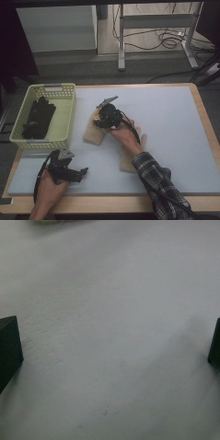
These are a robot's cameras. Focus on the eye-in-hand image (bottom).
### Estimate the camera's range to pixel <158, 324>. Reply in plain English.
Seen from the camera, pixel <158, 324> lies at a depth of 10.8 centimetres.

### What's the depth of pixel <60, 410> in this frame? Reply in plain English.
The depth at pixel <60, 410> is 8.8 centimetres.

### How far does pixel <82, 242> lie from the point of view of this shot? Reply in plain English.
Pixel <82, 242> appears at a camera distance of 13.0 centimetres.

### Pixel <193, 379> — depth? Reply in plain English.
From where the picture was taken, pixel <193, 379> is about 9.7 centimetres away.

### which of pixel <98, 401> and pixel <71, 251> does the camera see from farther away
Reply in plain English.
Of the two, pixel <98, 401> and pixel <71, 251>, the farther is pixel <71, 251>.

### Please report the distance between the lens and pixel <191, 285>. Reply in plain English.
Pixel <191, 285> is at a depth of 12.1 centimetres.

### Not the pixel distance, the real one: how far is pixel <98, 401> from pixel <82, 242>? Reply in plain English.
The 3D distance between pixel <98, 401> and pixel <82, 242> comes to 10.0 centimetres.

